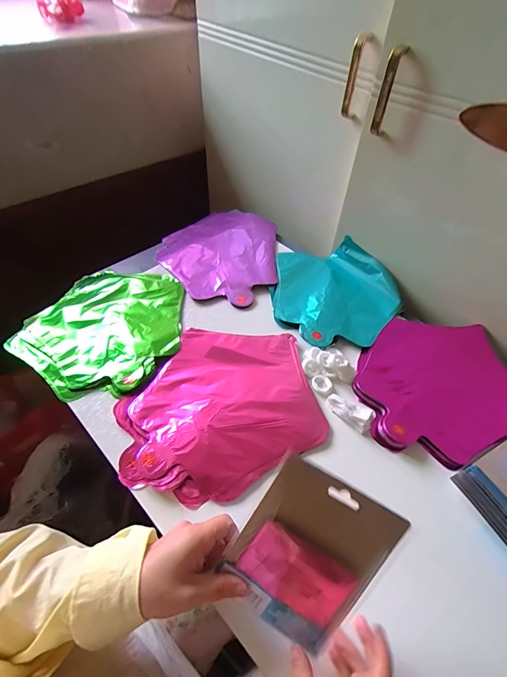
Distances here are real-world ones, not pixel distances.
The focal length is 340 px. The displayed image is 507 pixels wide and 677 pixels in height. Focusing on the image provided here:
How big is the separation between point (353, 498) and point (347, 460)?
144mm

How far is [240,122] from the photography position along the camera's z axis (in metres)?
1.040

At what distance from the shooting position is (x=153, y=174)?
104.0 cm

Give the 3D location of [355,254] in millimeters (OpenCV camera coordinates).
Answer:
(198, -162, 658)

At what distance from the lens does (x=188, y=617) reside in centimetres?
42.7

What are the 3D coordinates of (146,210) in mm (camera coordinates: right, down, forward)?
(-357, -427, 1128)

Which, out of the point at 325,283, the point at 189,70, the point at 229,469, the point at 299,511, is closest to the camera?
the point at 299,511

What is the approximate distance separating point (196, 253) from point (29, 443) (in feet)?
2.184

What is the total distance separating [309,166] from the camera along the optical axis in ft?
4.252

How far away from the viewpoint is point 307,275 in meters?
0.643

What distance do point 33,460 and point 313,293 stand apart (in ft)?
2.627

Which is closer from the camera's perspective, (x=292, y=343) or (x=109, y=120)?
(x=292, y=343)

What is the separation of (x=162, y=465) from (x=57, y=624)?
15.6 cm

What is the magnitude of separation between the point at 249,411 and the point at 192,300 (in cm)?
23.6

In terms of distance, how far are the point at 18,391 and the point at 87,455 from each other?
28.1 cm

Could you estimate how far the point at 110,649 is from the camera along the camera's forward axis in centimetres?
37.4

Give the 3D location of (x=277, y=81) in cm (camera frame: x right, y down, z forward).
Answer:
(7.6, -80.2, 105.8)

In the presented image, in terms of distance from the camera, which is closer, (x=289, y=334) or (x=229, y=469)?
(x=229, y=469)

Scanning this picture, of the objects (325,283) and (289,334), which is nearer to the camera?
(289,334)

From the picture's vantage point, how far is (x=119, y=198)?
3.352 ft

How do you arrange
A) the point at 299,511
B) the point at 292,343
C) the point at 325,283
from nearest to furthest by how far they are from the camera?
the point at 299,511 → the point at 292,343 → the point at 325,283

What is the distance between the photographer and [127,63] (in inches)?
34.96

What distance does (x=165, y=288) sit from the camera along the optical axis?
1.989 feet
